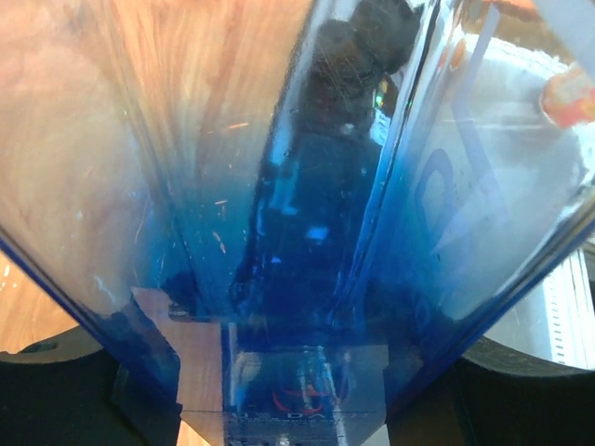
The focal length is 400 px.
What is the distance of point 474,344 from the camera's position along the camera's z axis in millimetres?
82

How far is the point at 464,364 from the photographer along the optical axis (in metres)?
0.072

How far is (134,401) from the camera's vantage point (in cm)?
8.3

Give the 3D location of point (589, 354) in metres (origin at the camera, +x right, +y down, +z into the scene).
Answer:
(0.475, 0.214, 0.654)

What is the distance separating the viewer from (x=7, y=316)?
30.4 cm

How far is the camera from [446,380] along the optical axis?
7.8 centimetres

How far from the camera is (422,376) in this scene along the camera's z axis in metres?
0.089

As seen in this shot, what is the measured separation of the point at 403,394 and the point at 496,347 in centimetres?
2.9

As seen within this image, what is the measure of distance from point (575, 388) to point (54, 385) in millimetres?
66

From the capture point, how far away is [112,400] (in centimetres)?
7.3

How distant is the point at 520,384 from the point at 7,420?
6.7 centimetres

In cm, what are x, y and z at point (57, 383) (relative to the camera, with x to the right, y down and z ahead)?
(-3.4, 2.2, 5.5)

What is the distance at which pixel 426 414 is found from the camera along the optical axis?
0.088m

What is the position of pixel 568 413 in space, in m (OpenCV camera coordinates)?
(0.033, 0.024, 0.049)

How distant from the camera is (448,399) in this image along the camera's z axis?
7.7 centimetres
